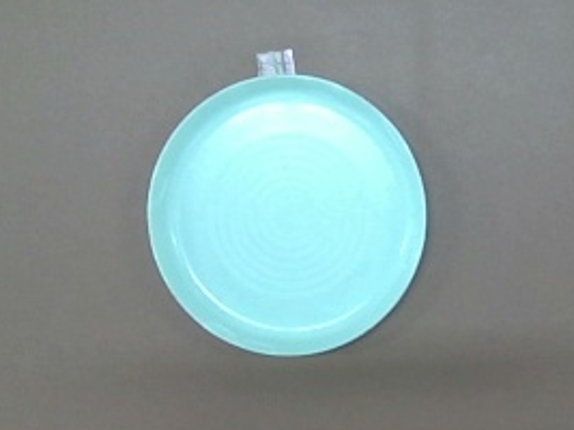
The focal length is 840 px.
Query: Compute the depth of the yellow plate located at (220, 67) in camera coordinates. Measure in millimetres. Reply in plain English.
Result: This image doesn't seem to have a yellow plate in it.
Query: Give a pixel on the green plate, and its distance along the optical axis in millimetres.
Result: (289, 216), 567 mm
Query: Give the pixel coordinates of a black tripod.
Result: I'd need a view that shows the black tripod, and this one doesn't.
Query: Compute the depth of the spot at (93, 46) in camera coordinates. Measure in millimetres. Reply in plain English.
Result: The distance from the camera to the spot at (93, 46) is 582 mm.
